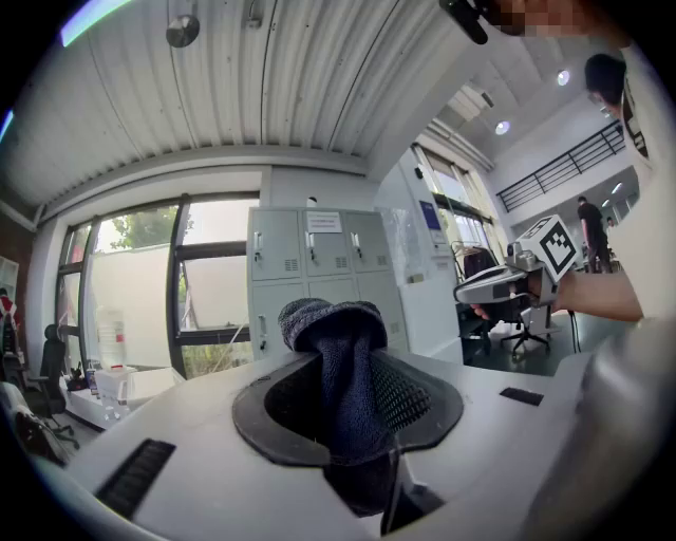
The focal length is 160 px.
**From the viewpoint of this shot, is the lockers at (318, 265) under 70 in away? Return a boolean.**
true

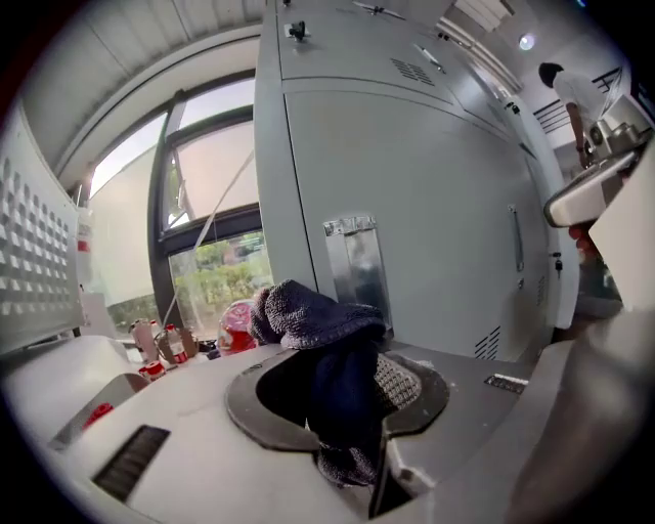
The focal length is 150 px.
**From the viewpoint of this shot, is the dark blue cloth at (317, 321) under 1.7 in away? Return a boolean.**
false

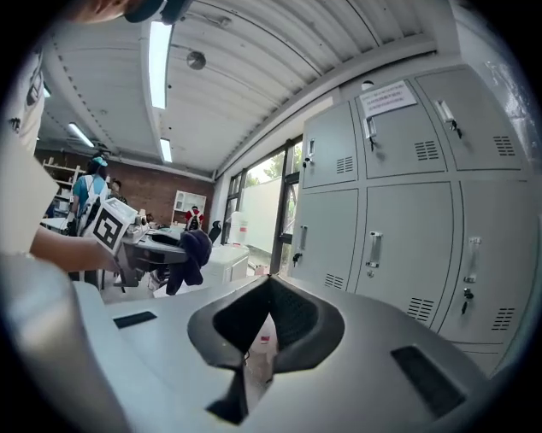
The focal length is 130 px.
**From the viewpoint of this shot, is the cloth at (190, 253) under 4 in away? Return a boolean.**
false

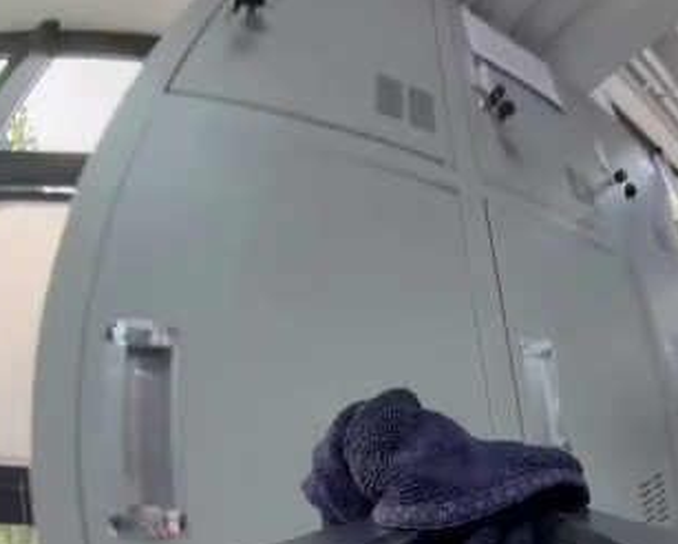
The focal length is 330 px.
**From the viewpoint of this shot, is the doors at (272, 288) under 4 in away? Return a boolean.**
false

